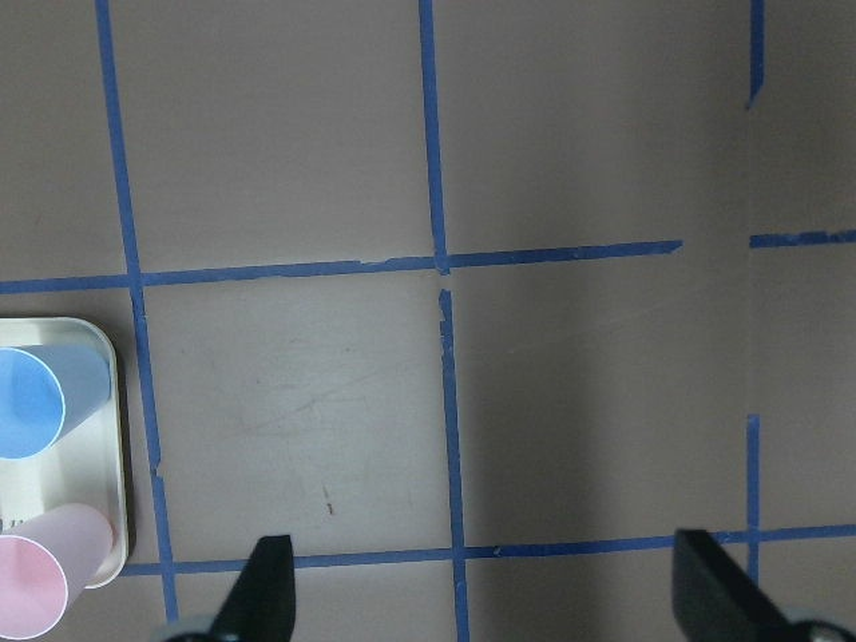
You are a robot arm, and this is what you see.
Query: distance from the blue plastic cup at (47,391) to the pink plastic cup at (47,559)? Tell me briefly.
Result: roughly 12.8cm
